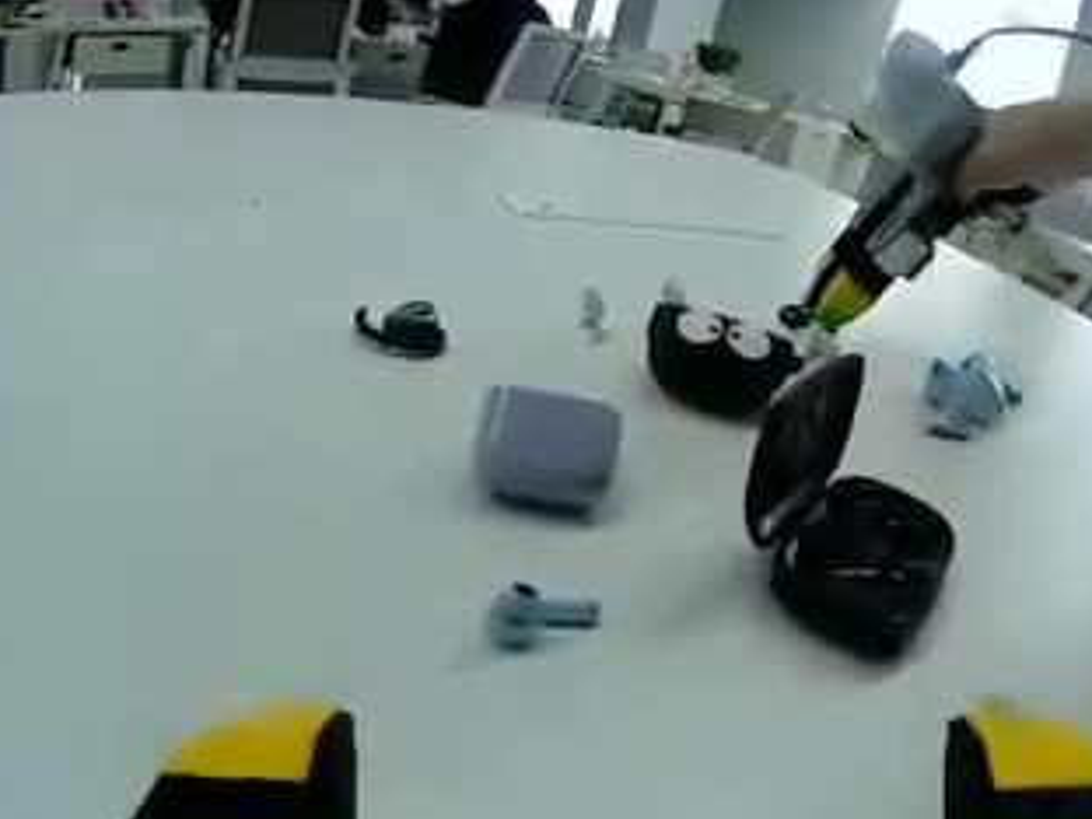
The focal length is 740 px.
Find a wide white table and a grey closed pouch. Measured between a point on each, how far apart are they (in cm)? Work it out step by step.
Wide white table: pixel (36, 505), depth: about 16.8 cm
Grey closed pouch: pixel (551, 446), depth: about 24.2 cm
Offset across the image: about 15.8 cm
Depth offset = 24.2 - 16.8 = 7.4 cm
Distance = sqrt(offset across the image^2 + depth offset^2) = sqrt(15.8^2 + 7.4^2) = 17.4 cm
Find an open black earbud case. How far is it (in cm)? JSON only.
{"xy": [841, 540], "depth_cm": 23.8}
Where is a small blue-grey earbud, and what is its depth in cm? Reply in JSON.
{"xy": [533, 617], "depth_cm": 18.8}
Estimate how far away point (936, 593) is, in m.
0.230
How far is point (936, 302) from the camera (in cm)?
66.8
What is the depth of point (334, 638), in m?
0.172
